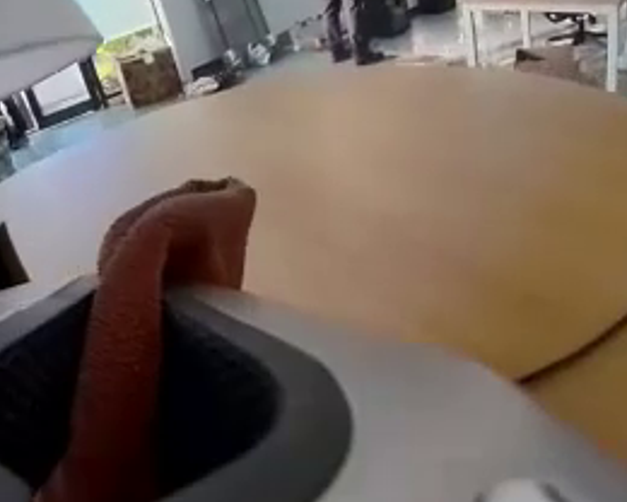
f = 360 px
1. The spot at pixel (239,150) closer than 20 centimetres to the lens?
no
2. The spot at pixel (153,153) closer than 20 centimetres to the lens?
no
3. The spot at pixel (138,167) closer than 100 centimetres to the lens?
yes
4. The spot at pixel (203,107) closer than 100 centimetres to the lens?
yes
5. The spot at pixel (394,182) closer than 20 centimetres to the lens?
no
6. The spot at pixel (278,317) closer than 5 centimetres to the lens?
no
